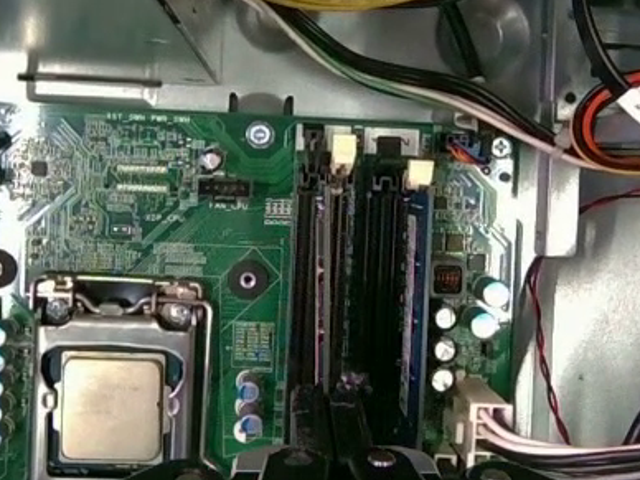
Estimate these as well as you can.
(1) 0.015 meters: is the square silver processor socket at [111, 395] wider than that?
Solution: yes
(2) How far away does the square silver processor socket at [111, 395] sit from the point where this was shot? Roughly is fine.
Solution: 7 inches
